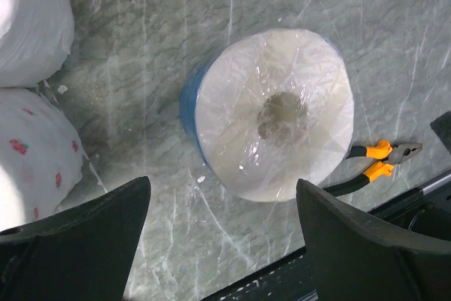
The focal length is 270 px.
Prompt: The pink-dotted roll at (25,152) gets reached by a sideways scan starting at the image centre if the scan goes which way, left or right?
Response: left

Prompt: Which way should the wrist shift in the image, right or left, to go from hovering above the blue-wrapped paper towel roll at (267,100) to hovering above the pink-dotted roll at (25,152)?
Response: left

